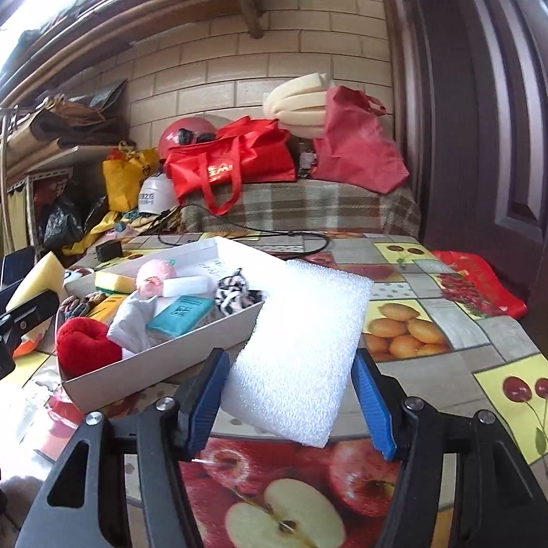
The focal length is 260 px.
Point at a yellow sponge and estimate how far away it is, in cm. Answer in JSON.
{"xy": [111, 282], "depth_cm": 30.5}
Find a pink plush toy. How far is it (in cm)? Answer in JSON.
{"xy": [155, 271], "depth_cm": 32.4}
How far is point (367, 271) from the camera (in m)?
0.426
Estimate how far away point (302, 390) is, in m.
0.101
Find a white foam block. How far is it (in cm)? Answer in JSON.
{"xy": [286, 381], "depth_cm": 10.4}
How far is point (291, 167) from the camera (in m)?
0.731
